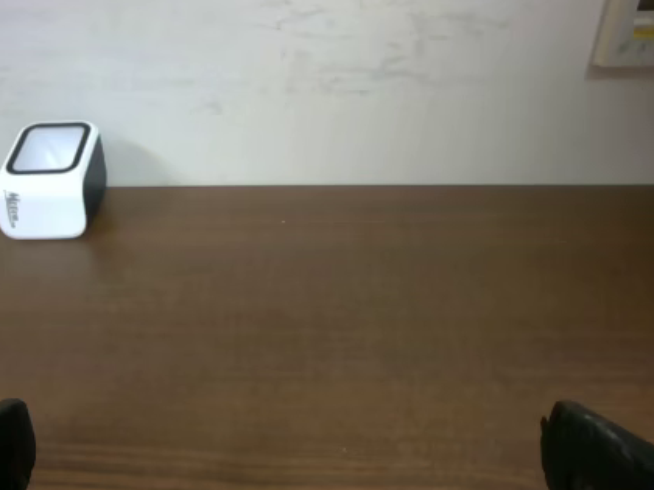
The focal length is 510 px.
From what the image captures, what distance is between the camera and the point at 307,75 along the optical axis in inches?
22.47

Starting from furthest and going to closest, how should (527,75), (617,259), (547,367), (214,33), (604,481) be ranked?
(527,75)
(214,33)
(617,259)
(547,367)
(604,481)

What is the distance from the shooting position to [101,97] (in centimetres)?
56.4

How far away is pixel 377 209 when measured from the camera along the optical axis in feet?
1.893

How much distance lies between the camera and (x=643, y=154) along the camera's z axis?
0.642 metres

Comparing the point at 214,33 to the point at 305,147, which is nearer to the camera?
the point at 214,33

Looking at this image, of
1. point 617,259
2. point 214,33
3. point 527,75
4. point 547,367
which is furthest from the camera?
point 527,75

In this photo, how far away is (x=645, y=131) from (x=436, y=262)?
0.346 m

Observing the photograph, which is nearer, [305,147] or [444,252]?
[444,252]

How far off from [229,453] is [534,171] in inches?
20.37

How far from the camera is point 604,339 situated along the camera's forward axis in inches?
15.40

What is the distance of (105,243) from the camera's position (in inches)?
19.40

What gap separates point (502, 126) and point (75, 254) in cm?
49.5

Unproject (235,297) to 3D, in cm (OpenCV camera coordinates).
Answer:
(-7.7, 4.4, 42.0)

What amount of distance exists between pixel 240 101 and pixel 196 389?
0.363m

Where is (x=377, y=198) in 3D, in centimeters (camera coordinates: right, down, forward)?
(5.8, -5.5, 60.3)

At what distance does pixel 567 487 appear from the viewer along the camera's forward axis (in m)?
0.090

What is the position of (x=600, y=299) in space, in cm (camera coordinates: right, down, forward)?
(22.3, 4.5, 43.5)

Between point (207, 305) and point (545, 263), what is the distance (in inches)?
12.13

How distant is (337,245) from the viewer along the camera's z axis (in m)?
0.503

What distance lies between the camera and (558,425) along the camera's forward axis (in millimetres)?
94

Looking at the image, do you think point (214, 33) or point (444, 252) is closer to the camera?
point (444, 252)

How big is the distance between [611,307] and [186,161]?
0.466 m
